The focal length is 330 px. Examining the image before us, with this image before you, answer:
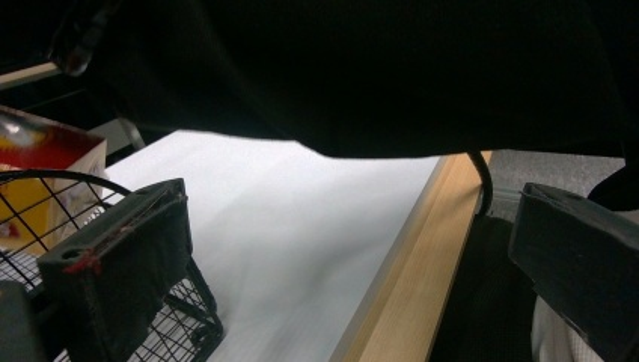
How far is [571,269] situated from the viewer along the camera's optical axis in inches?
2.91

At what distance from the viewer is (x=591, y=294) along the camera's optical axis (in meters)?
0.070

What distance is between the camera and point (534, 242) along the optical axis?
8.3 cm

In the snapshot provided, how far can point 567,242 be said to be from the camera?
0.074m

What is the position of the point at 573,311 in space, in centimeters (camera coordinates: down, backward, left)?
(3.0, -7.4, -5.8)

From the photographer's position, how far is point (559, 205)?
7.6 cm

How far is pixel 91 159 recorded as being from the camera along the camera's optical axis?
0.185 metres

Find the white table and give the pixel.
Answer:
(287,219)

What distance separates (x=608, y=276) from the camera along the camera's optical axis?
6.6 cm

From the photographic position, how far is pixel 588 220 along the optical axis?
0.070 m

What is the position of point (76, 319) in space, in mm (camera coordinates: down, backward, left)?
(25, -58, 44)

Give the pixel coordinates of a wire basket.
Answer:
(45,227)
